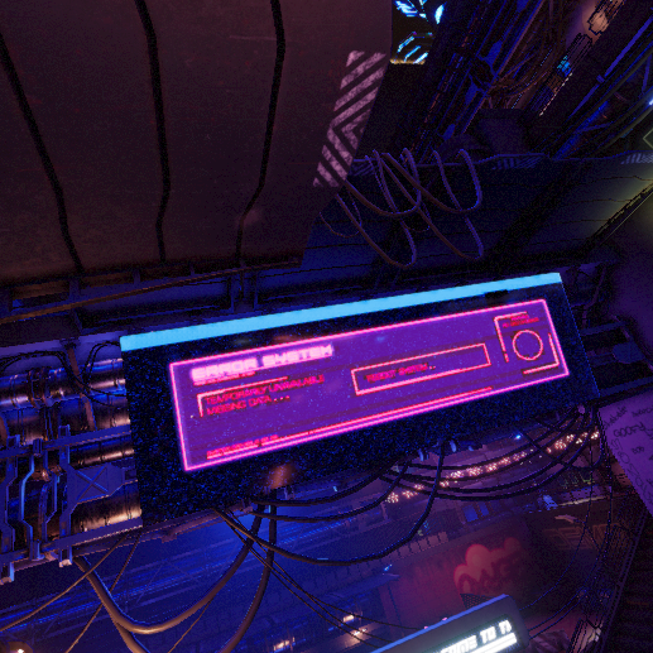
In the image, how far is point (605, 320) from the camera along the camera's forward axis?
680 inches

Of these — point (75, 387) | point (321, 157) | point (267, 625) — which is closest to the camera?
point (321, 157)

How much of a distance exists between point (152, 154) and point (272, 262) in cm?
205

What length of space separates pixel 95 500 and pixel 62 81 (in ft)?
31.4

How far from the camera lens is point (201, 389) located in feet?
32.3

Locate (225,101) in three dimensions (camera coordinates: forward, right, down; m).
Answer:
(3.06, -0.80, -1.76)

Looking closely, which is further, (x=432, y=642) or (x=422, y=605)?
(x=422, y=605)

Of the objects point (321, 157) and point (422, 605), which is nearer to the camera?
point (321, 157)

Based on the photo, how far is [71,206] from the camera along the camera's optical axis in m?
3.41

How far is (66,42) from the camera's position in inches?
93.7

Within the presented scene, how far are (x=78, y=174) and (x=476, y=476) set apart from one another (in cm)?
1355

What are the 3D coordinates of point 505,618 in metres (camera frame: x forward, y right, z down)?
(9.05, 3.74, 6.15)

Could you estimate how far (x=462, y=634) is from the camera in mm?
8676

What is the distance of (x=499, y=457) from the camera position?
13640mm

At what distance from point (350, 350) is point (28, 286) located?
27.5ft

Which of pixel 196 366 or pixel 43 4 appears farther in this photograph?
pixel 196 366

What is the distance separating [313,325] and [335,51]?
8.45 metres

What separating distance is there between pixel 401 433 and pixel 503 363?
4201 mm

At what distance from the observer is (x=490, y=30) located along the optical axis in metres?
36.5

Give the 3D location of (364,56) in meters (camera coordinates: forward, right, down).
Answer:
(3.07, 0.28, -2.08)

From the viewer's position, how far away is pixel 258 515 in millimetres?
10093

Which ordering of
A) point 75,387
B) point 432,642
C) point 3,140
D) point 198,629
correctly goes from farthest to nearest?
point 198,629 → point 75,387 → point 432,642 → point 3,140

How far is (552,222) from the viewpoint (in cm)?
1312
